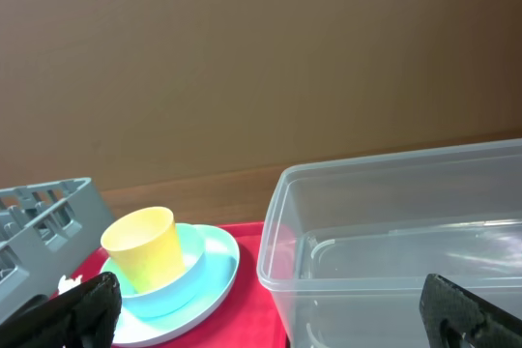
### Work out how much the end effector should move sideways and vertically to point at the plate seen at (139, 332).
12.9cm left, then 19.7cm down.

### Tell me the up/down offset of the bowl seen at (154, 304) relative to the end effector's line of sight in the wrist image.
16.9cm down.

### Does the yellow cup appear on the left or right relative to the tool tip?
Left.

### How much reach is still needed along the approach axis to get level with the bowl seen at (154, 304)?
14.9cm.

